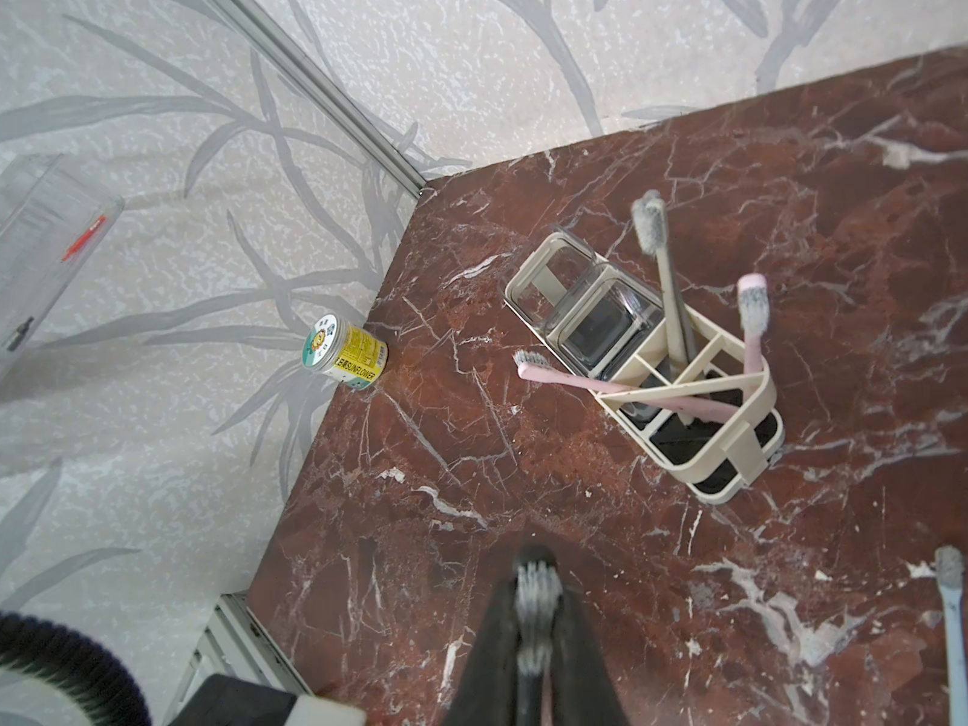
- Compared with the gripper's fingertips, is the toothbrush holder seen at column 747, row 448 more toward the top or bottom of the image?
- Top
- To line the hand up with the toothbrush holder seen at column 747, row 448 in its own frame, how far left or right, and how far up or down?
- Right 131 millimeters / down 66 millimeters
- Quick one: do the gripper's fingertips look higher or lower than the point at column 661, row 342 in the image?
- Lower
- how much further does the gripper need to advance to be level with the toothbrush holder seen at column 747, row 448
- 140 millimeters
